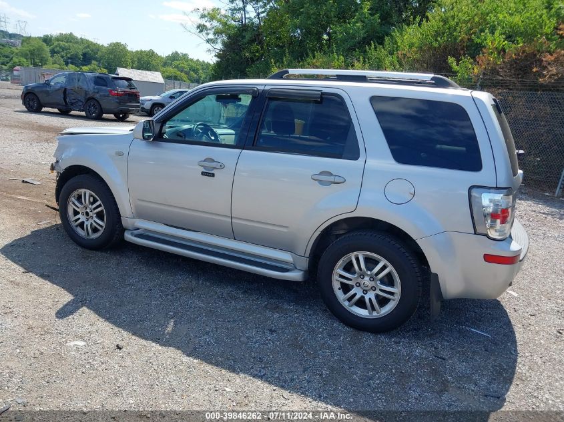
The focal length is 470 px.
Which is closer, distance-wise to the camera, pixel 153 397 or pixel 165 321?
pixel 153 397

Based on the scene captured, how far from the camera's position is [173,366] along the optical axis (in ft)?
10.7

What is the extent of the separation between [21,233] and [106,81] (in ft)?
49.5

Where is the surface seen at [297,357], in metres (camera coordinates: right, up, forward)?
(0.11, -1.09, 3.48)

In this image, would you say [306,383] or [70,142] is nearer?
[306,383]

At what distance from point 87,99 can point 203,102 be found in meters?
16.4

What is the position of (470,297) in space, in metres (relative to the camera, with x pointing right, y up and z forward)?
(1.46, -0.67, 3.63)

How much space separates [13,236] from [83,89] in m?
15.3

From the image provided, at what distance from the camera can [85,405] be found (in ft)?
9.30

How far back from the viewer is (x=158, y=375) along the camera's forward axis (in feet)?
10.4

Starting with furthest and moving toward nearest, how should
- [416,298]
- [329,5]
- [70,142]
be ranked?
[329,5] > [70,142] > [416,298]

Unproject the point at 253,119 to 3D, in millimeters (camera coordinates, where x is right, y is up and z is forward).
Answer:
(-258, 849, 4320)

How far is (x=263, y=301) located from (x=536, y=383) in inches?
89.5

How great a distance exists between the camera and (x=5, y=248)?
5.14m

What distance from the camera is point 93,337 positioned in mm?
3570

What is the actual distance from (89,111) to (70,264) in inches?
629

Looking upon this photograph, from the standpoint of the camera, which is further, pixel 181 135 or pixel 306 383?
pixel 181 135

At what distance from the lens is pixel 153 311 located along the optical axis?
4.02 metres

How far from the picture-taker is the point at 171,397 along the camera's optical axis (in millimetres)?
2959

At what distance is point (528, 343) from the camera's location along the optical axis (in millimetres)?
3920

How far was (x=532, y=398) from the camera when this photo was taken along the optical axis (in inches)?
125

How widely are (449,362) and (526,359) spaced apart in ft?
2.18

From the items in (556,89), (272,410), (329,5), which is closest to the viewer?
(272,410)
